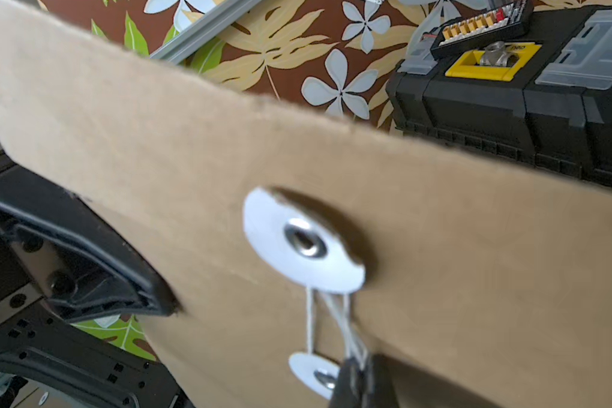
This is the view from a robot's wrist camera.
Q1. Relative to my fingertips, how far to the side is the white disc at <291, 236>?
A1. 1.4 centimetres to the left

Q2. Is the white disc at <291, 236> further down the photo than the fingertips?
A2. no

